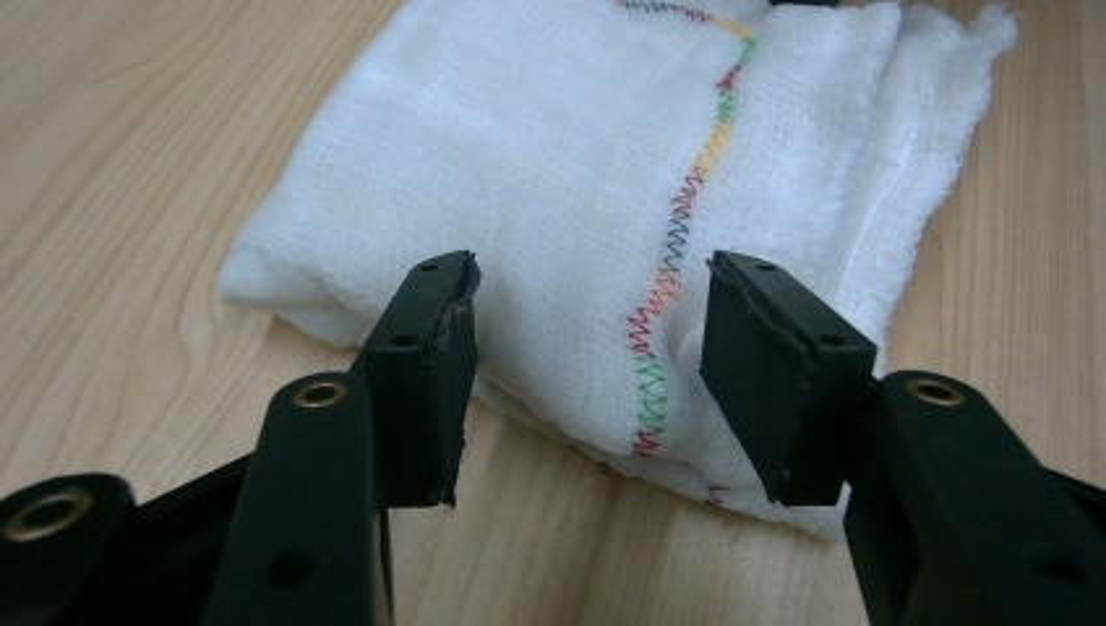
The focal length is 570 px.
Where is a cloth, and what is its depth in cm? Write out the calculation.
Position in the image: (593, 139)
Opposite edges: (347, 75), (907, 275)
Apparent size = √((907 - 347)² + (275 - 75)²) = 595 px
Actual size ≈ 12.1 cm
Depth = focal length · actual size / apparent size = 570 · 12.1 / 595 = 11.6 cm
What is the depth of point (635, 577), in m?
0.108
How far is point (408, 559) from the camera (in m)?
0.110
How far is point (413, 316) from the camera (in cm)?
7.9
